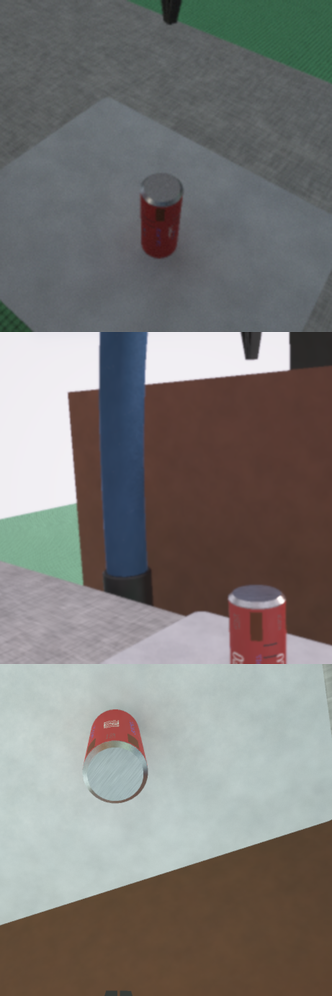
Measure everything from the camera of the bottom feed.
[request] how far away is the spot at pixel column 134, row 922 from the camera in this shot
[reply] about 37 inches
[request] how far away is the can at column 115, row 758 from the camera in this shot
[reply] about 12 inches
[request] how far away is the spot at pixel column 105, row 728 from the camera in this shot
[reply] about 14 inches
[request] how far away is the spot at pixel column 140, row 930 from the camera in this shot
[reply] about 36 inches
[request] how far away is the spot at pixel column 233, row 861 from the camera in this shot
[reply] about 41 inches
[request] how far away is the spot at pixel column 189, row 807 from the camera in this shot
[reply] about 19 inches
